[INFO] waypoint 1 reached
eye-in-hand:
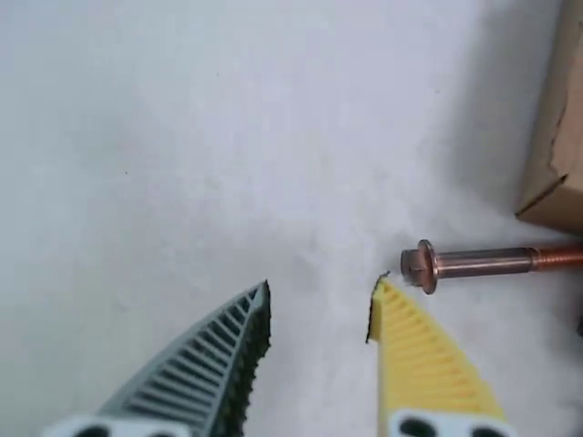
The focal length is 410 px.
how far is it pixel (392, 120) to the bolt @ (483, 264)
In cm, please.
roughly 8.4 cm
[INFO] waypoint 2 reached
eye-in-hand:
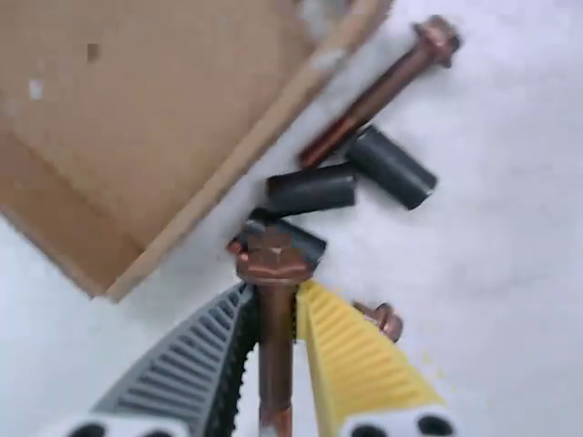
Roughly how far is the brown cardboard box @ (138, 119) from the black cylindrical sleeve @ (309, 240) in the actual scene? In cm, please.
roughly 10.5 cm
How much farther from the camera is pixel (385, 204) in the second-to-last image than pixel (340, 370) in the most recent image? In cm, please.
10.4 cm
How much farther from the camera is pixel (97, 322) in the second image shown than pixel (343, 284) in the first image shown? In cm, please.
4.9 cm
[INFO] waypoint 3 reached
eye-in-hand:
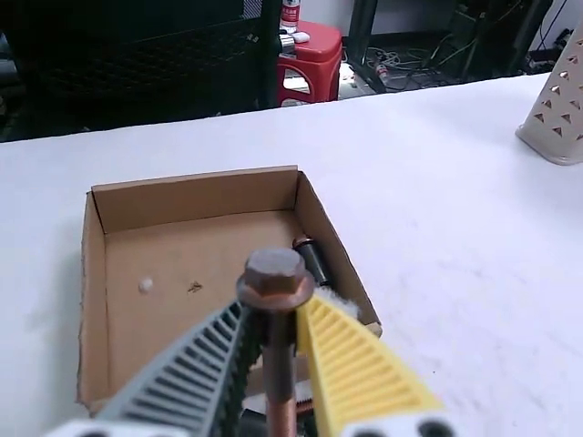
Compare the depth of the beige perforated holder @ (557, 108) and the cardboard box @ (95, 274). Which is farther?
the beige perforated holder
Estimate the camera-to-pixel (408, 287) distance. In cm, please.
roughly 33.4 cm
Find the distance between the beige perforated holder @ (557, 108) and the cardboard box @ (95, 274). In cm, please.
roughly 49.2 cm
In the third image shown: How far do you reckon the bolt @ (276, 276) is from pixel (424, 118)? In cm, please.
roughly 48.9 cm
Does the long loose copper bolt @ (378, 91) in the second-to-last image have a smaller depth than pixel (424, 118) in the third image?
yes
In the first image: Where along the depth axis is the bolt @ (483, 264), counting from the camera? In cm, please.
roughly 16.9 cm
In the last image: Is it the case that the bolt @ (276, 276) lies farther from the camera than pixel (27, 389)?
no
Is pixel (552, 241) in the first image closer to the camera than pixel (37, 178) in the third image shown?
yes
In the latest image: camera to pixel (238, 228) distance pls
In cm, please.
roughly 34.0 cm
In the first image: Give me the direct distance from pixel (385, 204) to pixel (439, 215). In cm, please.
roughly 2.5 cm
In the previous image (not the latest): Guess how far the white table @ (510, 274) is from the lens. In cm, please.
roughly 18.9 cm
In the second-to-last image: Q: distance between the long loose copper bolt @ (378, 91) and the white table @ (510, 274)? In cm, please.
roughly 10.2 cm
